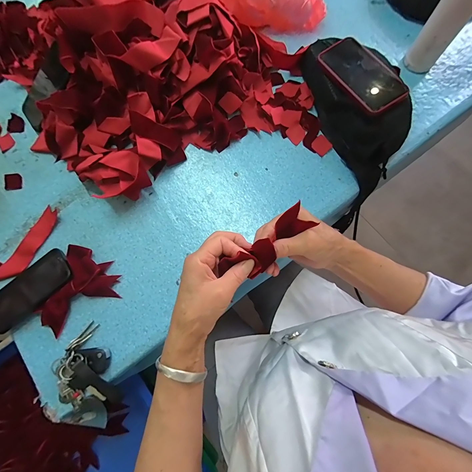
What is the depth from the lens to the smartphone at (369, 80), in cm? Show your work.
Edges: (332, 44), (393, 105)
True span parallel to the image plane ≈ 15.0 cm
Span in pixels = √((393 - 332)² + (105 - 44)²) = 86 px
Focal length ≈ 260 px
Depth = focal length · true span / span in pixels = 260 · 15.0 / 86 = 45.3 cm
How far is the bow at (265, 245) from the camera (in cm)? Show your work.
Edges: (219, 277), (299, 219)
True span parallel to the image plane ≈ 12.4 cm
Span in pixels = √((299 - 219)² + (277 - 219)²) = 99 px
Depth = focal length · true span / span in pixels = 260 · 12.4 / 99 = 32.6 cm
